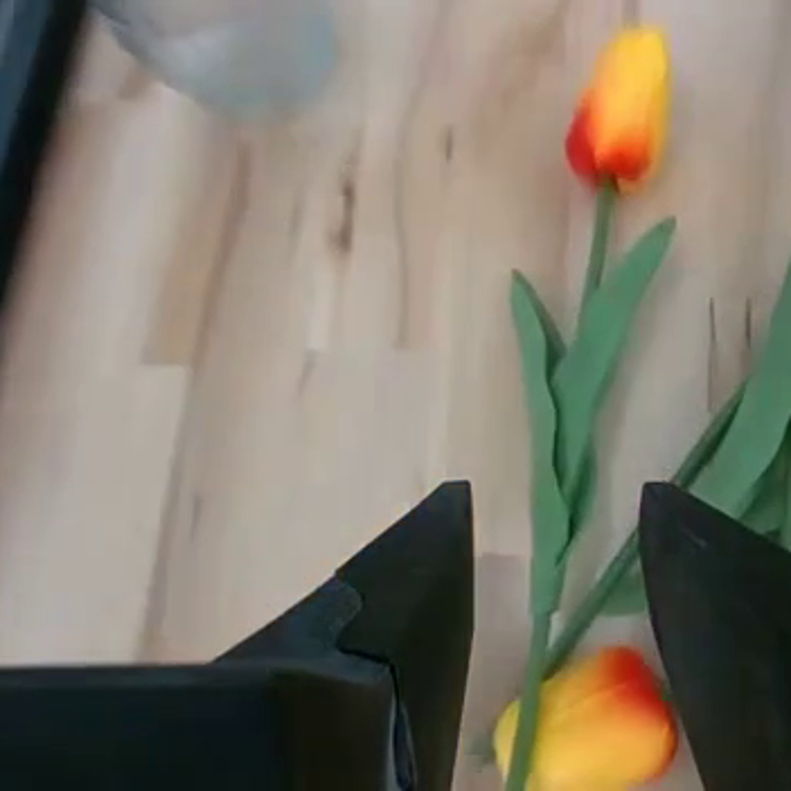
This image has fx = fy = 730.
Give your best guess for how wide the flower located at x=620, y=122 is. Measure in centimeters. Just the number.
2.5

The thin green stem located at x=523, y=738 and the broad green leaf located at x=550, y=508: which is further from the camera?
broad green leaf

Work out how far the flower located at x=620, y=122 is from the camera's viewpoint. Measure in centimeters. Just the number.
21.6

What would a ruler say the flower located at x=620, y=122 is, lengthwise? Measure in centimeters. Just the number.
5.0

